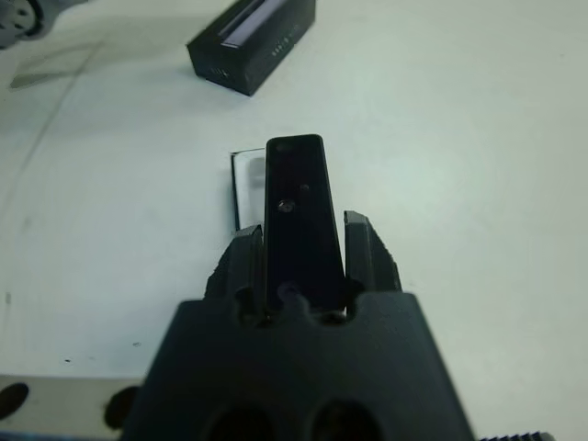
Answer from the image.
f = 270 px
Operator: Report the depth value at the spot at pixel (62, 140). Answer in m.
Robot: 0.195
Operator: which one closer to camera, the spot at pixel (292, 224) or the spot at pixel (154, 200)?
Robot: spot at pixel (292, 224)
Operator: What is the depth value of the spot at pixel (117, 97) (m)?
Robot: 0.210
